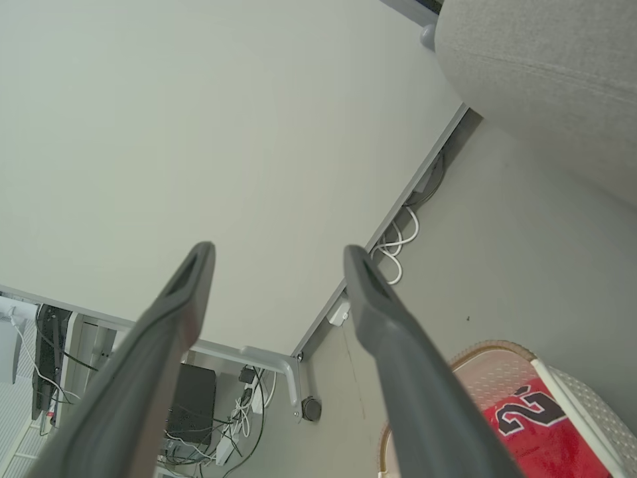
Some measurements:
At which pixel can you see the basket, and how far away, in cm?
(490, 346), 41cm
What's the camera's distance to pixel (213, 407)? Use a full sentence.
The estimated depth of pixel (213, 407) from the camera is 196cm.
